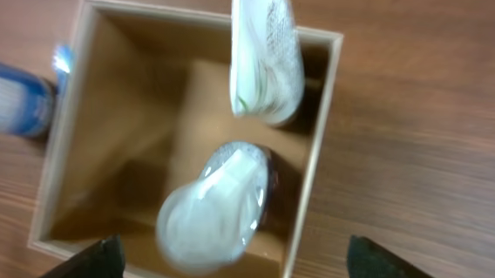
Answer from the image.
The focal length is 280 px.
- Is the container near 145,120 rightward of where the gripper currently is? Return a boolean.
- False
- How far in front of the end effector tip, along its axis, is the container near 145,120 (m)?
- ~0.223 m
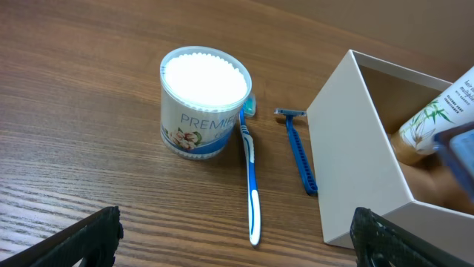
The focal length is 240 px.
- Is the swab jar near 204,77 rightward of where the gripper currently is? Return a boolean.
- False
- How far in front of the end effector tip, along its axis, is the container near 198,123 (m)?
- ~0.115 m
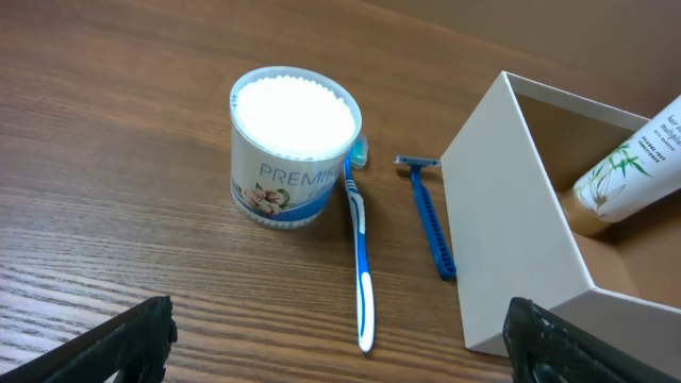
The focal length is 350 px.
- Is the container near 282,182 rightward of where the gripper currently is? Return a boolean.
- False
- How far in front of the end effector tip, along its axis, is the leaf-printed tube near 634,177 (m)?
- ~0.184 m
